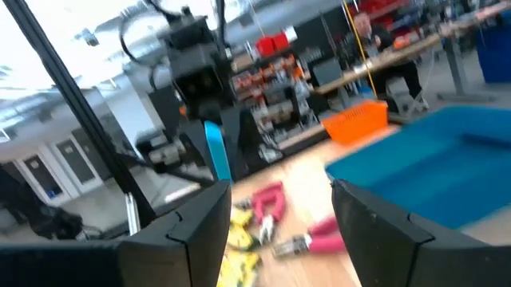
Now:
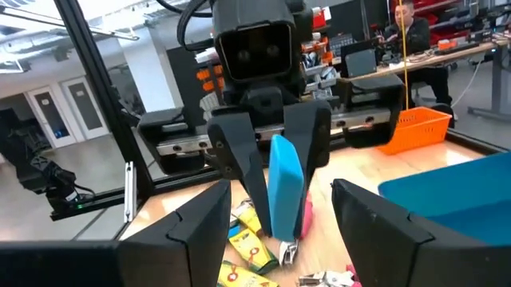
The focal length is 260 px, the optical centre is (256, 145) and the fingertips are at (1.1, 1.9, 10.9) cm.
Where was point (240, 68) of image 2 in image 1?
[192, 96]
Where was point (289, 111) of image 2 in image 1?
[224, 114]
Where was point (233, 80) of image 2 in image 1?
[189, 104]
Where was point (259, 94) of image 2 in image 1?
[206, 109]
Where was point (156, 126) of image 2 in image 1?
[146, 141]
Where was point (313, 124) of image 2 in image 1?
[239, 118]
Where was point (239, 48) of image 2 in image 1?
[188, 84]
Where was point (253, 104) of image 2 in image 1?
[204, 115]
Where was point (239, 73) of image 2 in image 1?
[191, 99]
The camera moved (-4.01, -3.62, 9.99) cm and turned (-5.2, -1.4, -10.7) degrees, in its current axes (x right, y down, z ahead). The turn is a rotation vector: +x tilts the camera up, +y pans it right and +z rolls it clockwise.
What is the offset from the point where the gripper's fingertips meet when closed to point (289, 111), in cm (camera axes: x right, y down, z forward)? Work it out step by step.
Match in image 1: (224, 114)
Lens distortion: small
Without the rotation = (224, 114) rotated by (5.2, 1.4, 10.7) degrees = (239, 85)
Shift in x = 239 - 289 = -50 px
Pixels from centre = 239 - 256 = -17 px
Depth = (focal length * move right - pixels from centre * move ahead) / shift = (260 * (-4.01) - (-17) * 9.99) / (-50) = (-1042.6 - (-169.83)) / (-50) = -872.77 / (-50) = 17.5 cm
Right of the camera = (x - centre x) * depth / focal length = (289 - 256) * 17.5 / 260 = 2.2 cm
Down from the camera = (y - centre y) * depth / focal length = (111 - 145) * 17.5 / 260 = -2.3 cm
Offset = (right, down, depth) - fingertips = (2.2, -2.3, 17.5) - (1.1, 1.9, 10.9) = (1.1, -4.2, 6.6) cm
Would the fingertips close on that exact spot? no
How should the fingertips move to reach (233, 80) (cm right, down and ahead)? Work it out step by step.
Match in image 1: (189, 104)
Lens distortion: small
Without the rotation = (189, 104) rotated by (5.2, 1.4, 10.7) degrees = (205, 68)
Shift in x = 205 - 233 = -28 px
Pixels from centre = 205 - 256 = -51 px
Depth = (focal length * move right - pixels from centre * move ahead) / shift = (260 * (-4.01) - (-51) * 9.99) / (-28) = (-1042.6 - (-509.49)) / (-28) = -533.11 / (-28) = 19.0 cm
Right of the camera = (x - centre x) * depth / focal length = (233 - 256) * 19.0 / 260 = -1.7 cm
Down from the camera = (y - centre y) * depth / focal length = (80 - 145) * 19.0 / 260 = -4.8 cm
Offset = (right, down, depth) - fingertips = (-1.7, -4.8, 19.0) - (1.1, 1.9, 10.9) = (-2.8, -6.7, 8.1) cm
Would the fingertips close on that exact spot? no
